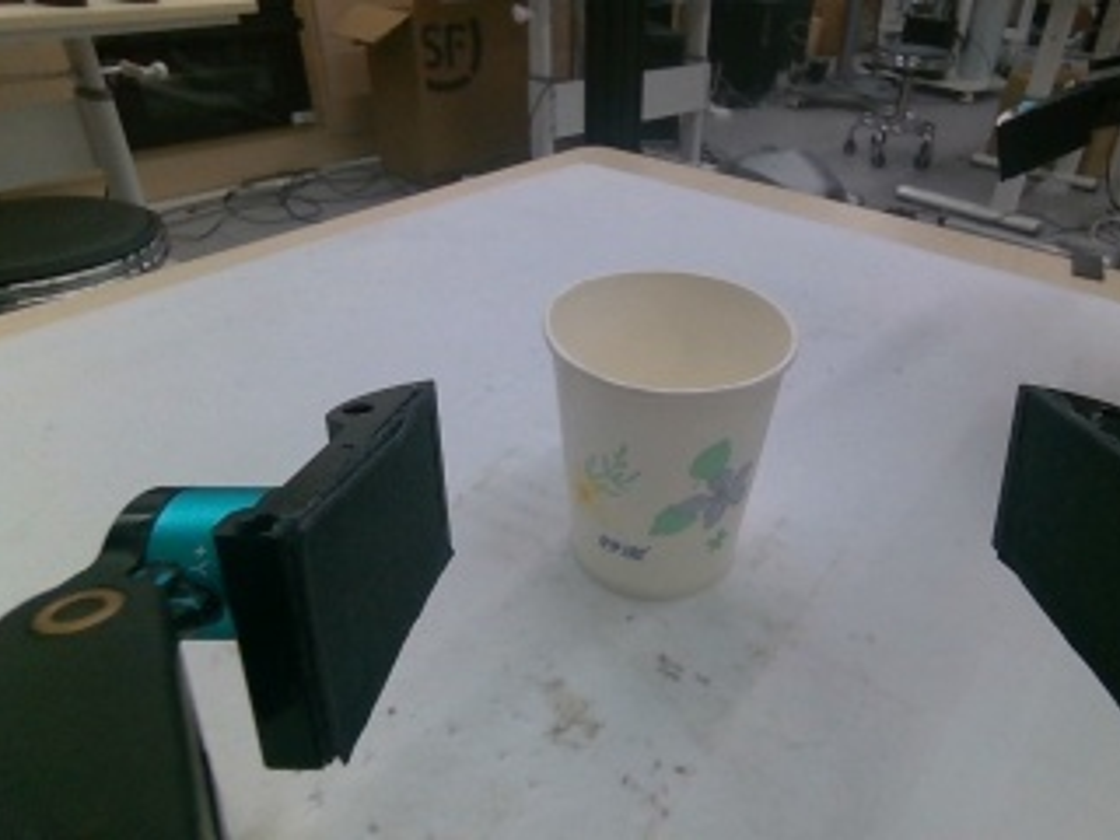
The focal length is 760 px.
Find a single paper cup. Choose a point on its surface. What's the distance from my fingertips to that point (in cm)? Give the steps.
Where the fingertips would meet: pixel (719, 470), depth ≈ 11.4 cm
Single paper cup: pixel (666, 428), depth ≈ 19.4 cm
Ahead = object depth − fingertip depth = 19.4 − 11.4 = 8.0 cm
Right of the fingertips ≈ -0.7 cm
Down from the fingertips ≈ -0.5 cm
Straight-line distance = √(ahead² + right² + down²) = √(8.0² + (-0.7)² + (-0.5)²) = 8.0 cm
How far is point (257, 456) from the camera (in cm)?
28.1
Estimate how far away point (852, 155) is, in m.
3.109
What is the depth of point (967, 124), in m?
3.733
